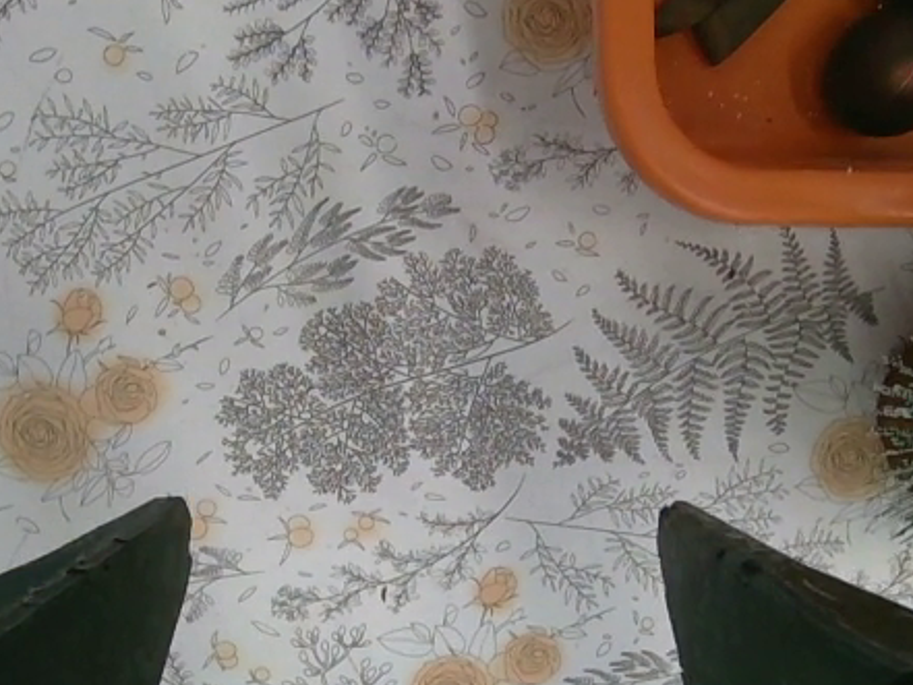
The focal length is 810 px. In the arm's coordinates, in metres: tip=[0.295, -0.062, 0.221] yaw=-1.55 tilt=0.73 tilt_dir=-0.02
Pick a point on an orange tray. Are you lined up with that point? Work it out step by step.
Orange tray: at (738, 141)
Going straight down, the gripper lands at: (406, 389)
Offset right in the picture ≈ 0.137 m
Offset up in the picture ≈ 0.106 m
Picture right, in the arm's axes = (cos(yaw), sin(yaw)) = (cos(-1.55), sin(-1.55)) = (0.021, -1.000)
Picture up, in the arm's axes = (-sin(yaw), cos(yaw)) = (1.000, 0.021)
Move = offset right × picture right + offset up × picture up = 0.137 × (0.021, -1.000) + 0.106 × (1.000, 0.021) = (0.109, -0.135) m
New position = tip + move = (0.295, -0.062) + (0.109, -0.135) = (0.404, -0.197) m
Distance to move = √(0.109² + (-0.135)²) = 0.174 m
Lined up (within 0.02 m)? 0.174 ≥ 0.02, so no
